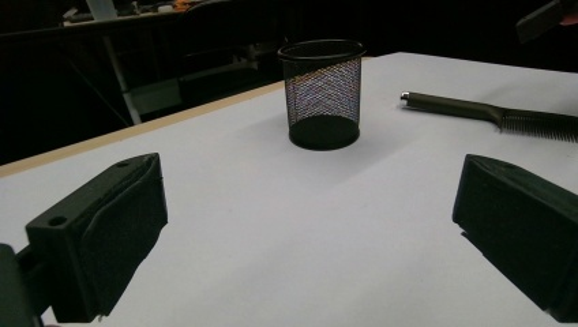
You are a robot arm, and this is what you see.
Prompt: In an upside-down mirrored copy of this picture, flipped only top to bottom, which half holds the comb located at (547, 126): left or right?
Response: right

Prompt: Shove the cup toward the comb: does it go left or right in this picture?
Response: right

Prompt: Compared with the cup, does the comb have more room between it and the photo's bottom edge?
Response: no

